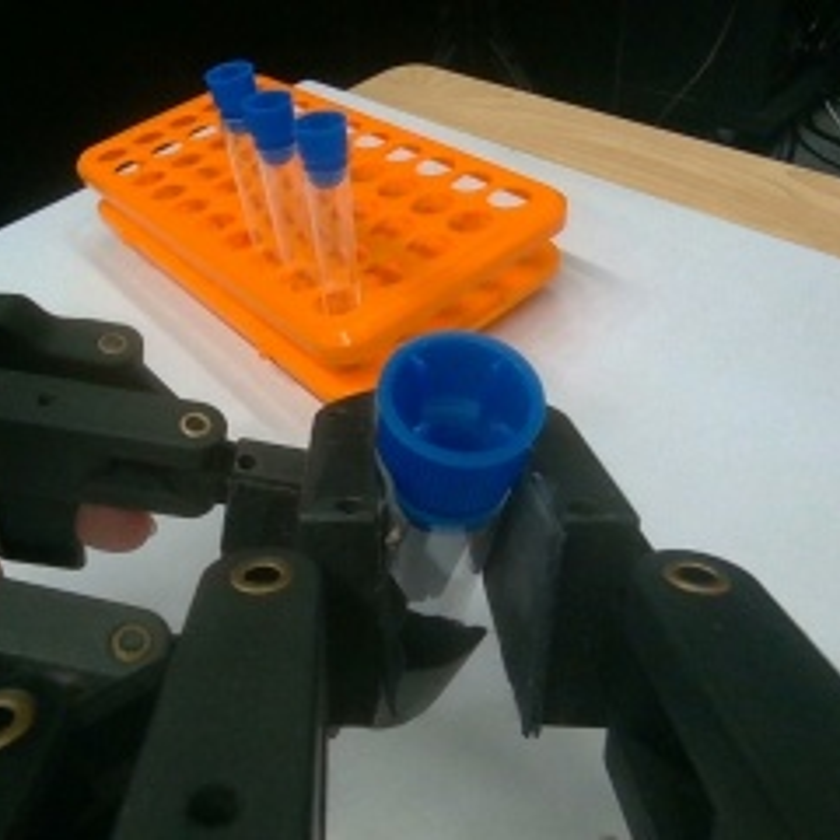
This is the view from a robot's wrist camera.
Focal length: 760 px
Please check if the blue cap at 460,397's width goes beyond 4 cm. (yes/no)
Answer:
No
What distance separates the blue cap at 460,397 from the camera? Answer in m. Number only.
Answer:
0.09
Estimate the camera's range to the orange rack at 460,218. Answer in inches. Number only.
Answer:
12
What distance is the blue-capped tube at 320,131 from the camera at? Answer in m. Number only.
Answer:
0.23
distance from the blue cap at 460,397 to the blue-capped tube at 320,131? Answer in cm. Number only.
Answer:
16
